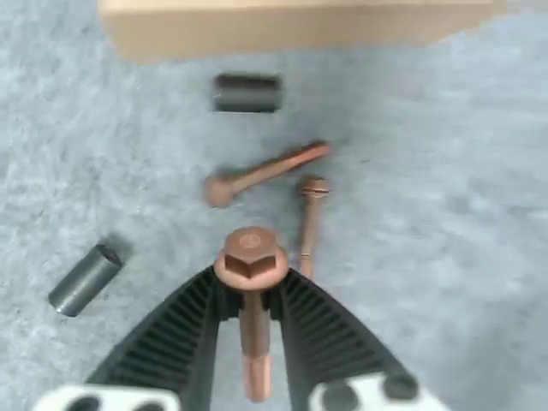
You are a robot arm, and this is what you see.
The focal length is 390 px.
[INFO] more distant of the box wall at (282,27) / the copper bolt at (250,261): The box wall
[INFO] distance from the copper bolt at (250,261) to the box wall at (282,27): 0.117 metres
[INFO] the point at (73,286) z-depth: 0.188 metres
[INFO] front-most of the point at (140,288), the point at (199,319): The point at (199,319)
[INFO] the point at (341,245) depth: 0.241 metres
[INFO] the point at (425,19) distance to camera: 0.185 metres
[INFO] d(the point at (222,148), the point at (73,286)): 0.102 metres
